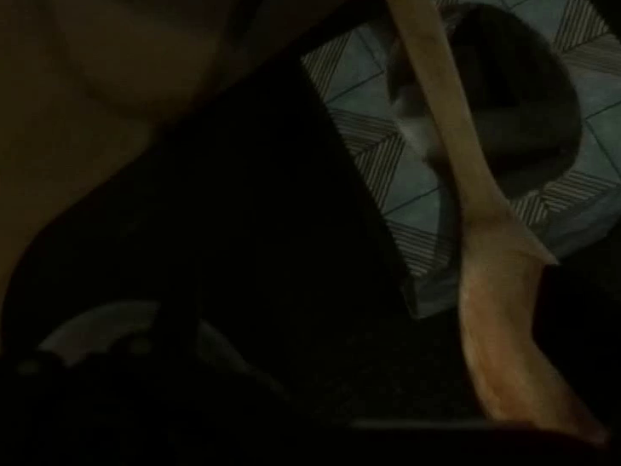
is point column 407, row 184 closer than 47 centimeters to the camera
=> yes
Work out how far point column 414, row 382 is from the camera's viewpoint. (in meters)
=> Depth: 0.356 meters.
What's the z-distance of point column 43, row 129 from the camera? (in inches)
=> The camera is 13.8 inches from point column 43, row 129.
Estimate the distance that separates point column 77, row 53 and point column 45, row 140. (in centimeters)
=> Roughly 6.5 centimeters in a straight line.
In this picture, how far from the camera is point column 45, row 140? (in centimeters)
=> Roughly 35.9 centimeters.
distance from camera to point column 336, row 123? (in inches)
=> Depth: 10.5 inches.
